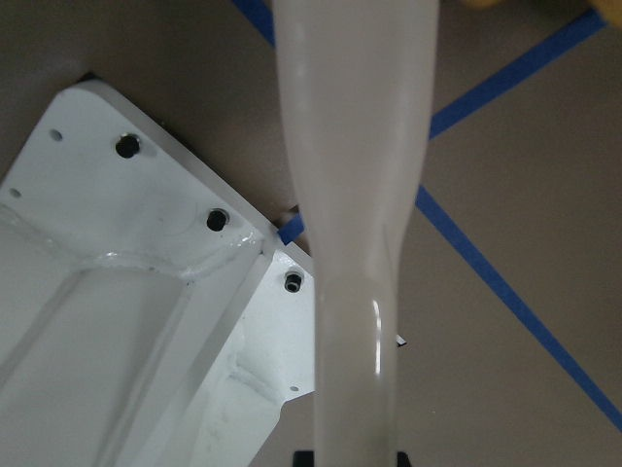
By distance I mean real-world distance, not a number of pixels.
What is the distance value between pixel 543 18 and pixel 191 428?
0.926ft

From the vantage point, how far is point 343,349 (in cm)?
13.7

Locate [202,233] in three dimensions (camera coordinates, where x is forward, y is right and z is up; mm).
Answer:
(265, -64, -1)

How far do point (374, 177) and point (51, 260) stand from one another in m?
0.233

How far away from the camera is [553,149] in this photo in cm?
21.4

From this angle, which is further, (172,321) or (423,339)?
(423,339)

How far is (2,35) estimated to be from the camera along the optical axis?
217 mm

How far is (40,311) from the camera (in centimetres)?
27.0

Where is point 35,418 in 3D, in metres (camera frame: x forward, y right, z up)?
(0.222, -0.137, -0.093)

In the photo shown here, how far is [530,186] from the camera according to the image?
22.9 cm

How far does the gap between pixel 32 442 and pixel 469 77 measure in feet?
0.867

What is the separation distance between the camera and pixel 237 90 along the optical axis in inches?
8.60

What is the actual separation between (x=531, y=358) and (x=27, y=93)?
1.154 feet

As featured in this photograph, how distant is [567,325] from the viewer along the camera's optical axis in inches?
11.35

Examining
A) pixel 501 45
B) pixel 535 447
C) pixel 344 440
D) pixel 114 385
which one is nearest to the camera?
pixel 344 440

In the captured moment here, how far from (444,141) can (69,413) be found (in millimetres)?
230

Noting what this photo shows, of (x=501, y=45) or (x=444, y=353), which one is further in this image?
(x=444, y=353)

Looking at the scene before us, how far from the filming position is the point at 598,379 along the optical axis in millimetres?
318

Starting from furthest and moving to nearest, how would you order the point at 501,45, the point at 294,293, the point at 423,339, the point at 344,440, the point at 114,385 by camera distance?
the point at 423,339
the point at 294,293
the point at 114,385
the point at 501,45
the point at 344,440

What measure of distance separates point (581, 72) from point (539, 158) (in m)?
0.043

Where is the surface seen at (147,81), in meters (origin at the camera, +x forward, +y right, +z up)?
(0.222, -0.082, 0.075)

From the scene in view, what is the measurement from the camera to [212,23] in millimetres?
200

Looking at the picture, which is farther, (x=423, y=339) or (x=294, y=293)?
(x=423, y=339)
